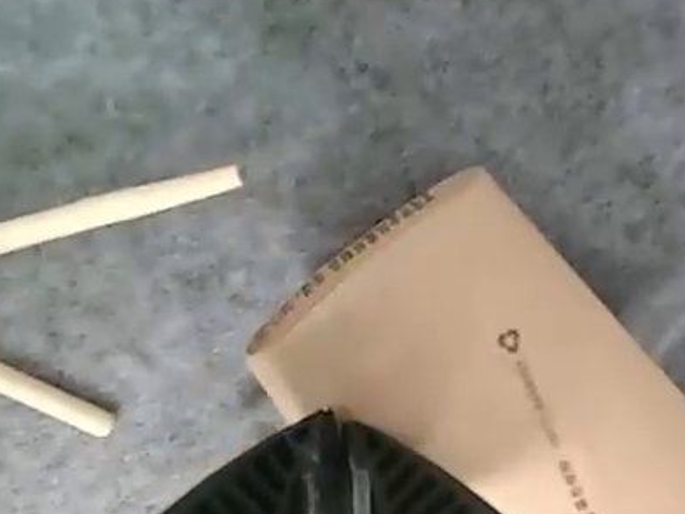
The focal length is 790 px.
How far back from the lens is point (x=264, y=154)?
Somewhere near 16.0 centimeters.
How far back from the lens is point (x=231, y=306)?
Somewhere near 16.9 centimeters.
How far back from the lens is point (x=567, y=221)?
Somewhere near 16.5 centimeters.
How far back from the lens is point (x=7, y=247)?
Somewhere near 15.6 centimeters.
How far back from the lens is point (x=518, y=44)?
Somewhere near 15.5 centimeters.
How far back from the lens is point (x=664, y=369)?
Somewhere near 17.6 centimeters.
